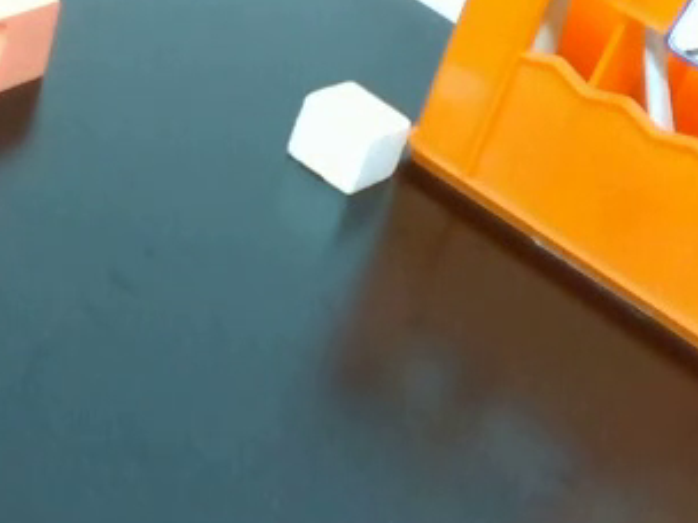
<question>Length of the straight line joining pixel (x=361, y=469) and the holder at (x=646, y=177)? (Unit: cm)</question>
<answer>It's about 18.7 cm.</answer>
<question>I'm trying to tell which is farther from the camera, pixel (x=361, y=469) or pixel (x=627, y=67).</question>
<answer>Pixel (x=627, y=67) is more distant.</answer>
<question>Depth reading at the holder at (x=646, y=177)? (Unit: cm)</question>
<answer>55.5 cm.</answer>
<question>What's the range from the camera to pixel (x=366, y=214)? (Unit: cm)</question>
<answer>Looks like 56.5 cm.</answer>
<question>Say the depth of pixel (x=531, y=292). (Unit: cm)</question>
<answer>56.0 cm or so.</answer>
